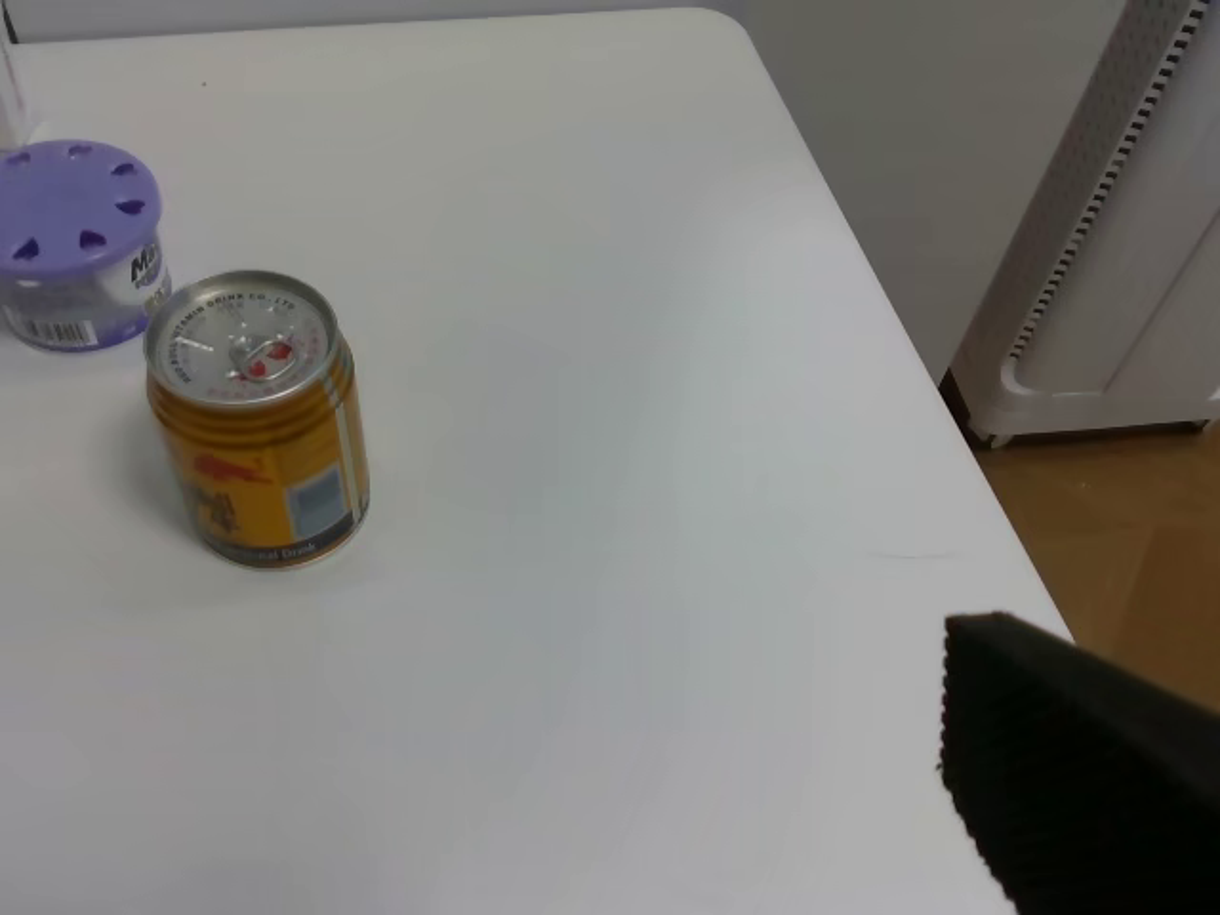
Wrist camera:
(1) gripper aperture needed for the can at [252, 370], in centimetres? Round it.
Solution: Looks like 6 cm.
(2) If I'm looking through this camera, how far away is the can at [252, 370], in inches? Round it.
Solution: About 14 in from the camera.
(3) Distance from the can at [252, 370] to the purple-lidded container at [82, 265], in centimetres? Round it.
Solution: roughly 12 cm
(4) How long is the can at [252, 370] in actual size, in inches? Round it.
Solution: It's 4 in long.
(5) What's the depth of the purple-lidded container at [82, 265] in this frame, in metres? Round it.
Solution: It's roughly 0.43 m from the lens.
